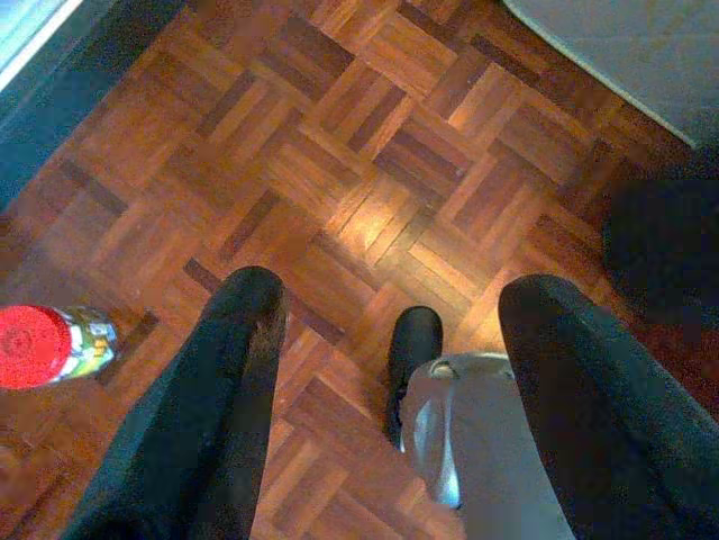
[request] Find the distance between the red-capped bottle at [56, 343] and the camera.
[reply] Estimated at 21.6 in.
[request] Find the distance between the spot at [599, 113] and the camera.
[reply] Estimated at 27.0 in.
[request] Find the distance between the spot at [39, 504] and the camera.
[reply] Estimated at 24.7 in.
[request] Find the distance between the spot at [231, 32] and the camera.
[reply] Estimated at 27.6 in.
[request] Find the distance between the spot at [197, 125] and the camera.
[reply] Estimated at 27.1 in.
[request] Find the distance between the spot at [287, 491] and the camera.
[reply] Estimated at 24.5 in.
